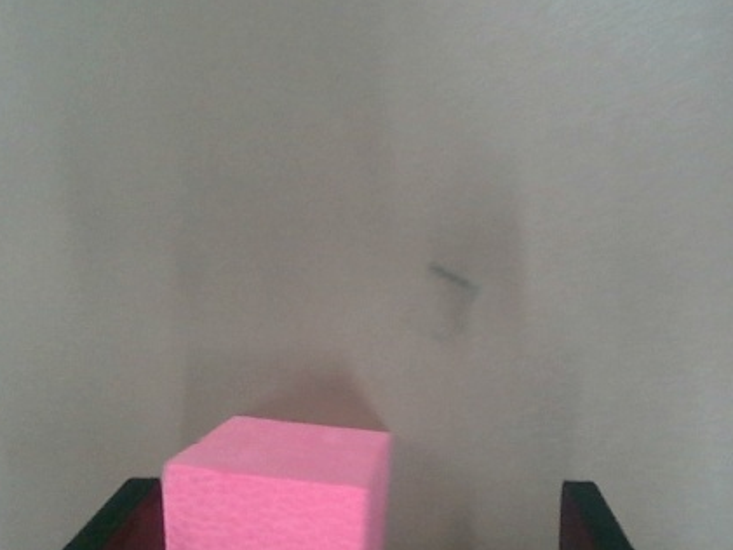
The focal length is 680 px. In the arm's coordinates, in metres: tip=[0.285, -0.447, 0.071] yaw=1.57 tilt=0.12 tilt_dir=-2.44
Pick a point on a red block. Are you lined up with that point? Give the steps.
Red block: pixel (277, 536)
Going straight down, the gripper lands at: (366, 508)
Error right in the picture ≈ -0.023 m
Error up in the picture ≈ -0.006 m
Picture right, in the arm's axes = (cos(yaw), sin(yaw)) = (cos(1.57), sin(1.57)) = (0.001, 1.000)
Picture up, in the arm's axes = (-sin(yaw), cos(yaw)) = (-1.000, 0.001)
Move = error right × picture right + error up × picture up = -0.023 × (0.001, 1.000) + (-0.006) × (-1.000, 0.001) = (0.006, -0.023) m
Goal = tip + move = (0.285, -0.447) + (0.006, -0.023) = (0.291, -0.470) m
Length of the move = √(0.006² + (-0.023)²) = 0.024 m
Lined up (within 0.02 m)? 0.024 ≥ 0.02, so no
